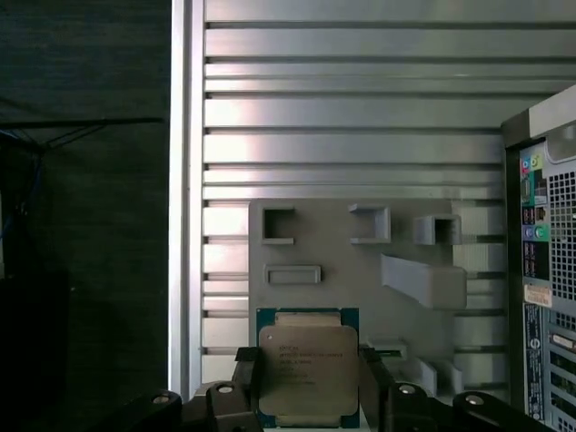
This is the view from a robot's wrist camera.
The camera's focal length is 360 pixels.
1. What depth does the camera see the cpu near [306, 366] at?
15.2 centimeters
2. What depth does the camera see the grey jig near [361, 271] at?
38.2 centimeters
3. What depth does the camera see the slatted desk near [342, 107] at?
39.8 centimeters
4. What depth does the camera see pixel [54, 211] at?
122.6 centimeters
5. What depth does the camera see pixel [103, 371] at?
119.3 centimeters
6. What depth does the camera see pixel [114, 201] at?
122.8 centimeters
